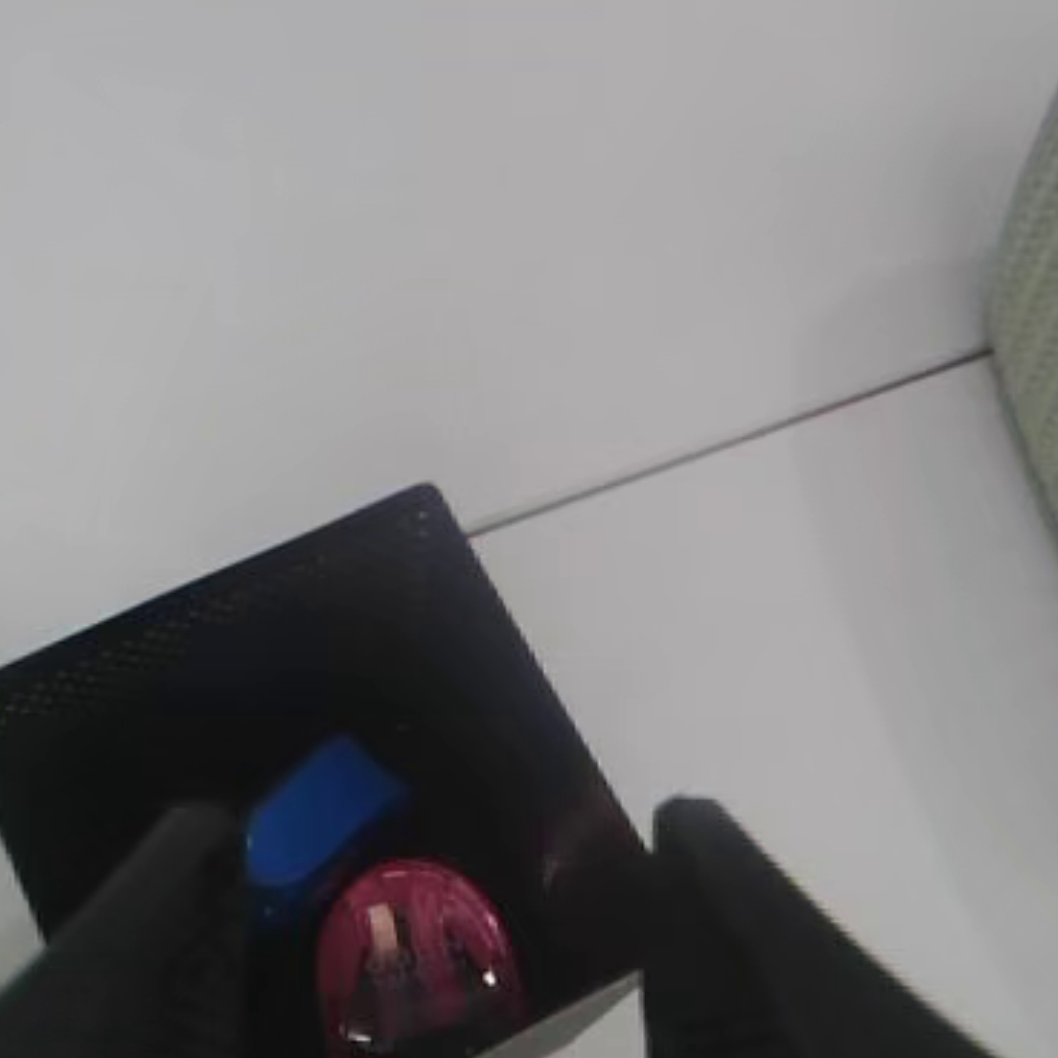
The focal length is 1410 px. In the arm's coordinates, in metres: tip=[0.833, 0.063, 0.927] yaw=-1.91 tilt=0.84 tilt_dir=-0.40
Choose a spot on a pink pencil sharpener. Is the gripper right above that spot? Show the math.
Pink pencil sharpener: at (415, 961)
Where the gripper would land: (404, 1003)
Offset right in the image ≈ 0.001 m
Offset up in the image ≈ 0.005 m
Image right, in the arm's axes = (cos(yaw), sin(yaw)) = (cos(-1.91), sin(-1.91)) = (-0.333, -0.943)
Image up, in the arm's axes = (-sin(yaw), cos(yaw)) = (0.943, -0.333)
Move = offset right * image right + offset up * image up = 0.001 * (-0.333, -0.943) + 0.005 * (0.943, -0.333) = (0.004, -0.003) m
Goal = tip + move = (0.833, 0.063) + (0.004, -0.003) = (0.837, 0.060) m
Length of the move = sqrt(0.004^2 + (-0.003)^2) = 0.005 m
Lined up (within 0.02 m)? 0.005 < 0.02, so yes
